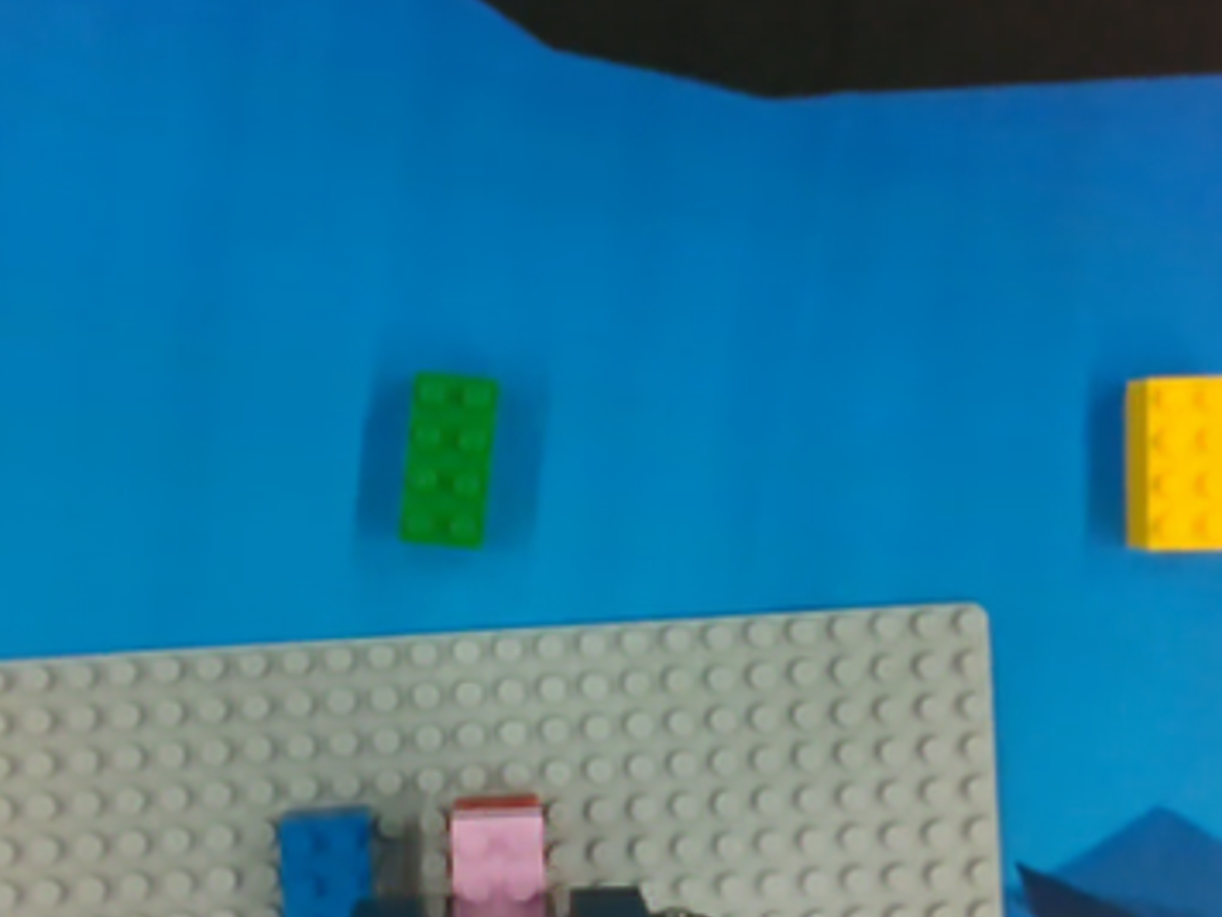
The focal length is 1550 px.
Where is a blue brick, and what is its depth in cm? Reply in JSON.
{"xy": [320, 832], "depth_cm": 28.1}
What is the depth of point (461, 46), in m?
0.29
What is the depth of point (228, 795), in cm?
29.1
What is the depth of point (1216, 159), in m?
0.30
